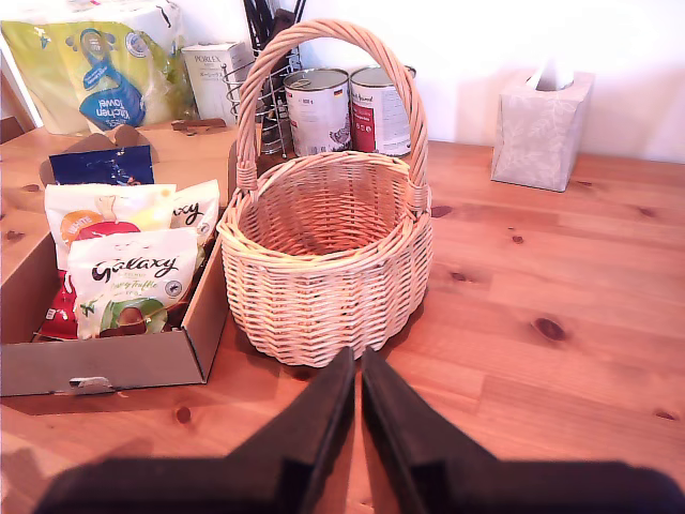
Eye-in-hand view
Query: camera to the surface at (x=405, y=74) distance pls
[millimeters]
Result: Estimated at 350 millimeters.
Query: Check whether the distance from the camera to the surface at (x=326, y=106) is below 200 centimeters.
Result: yes
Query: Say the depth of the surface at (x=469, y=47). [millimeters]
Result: About 715 millimeters.
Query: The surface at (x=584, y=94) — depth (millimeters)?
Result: Roughly 589 millimeters.
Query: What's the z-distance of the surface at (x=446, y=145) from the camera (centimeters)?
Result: Estimated at 80.0 centimeters.
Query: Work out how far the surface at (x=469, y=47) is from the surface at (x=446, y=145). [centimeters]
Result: approx 15.0 centimeters
